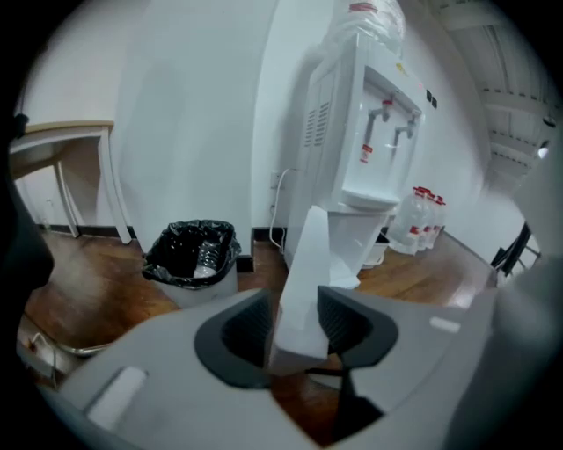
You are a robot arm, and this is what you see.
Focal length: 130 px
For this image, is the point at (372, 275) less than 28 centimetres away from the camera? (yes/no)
no
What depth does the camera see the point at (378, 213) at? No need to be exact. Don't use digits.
thirty-four centimetres
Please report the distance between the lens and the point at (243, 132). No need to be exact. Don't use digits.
thirty-two centimetres
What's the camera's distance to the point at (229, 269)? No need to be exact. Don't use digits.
twenty-seven centimetres
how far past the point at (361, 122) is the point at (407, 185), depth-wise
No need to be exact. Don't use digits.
eight centimetres
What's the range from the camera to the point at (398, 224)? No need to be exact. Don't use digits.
eighty-three centimetres
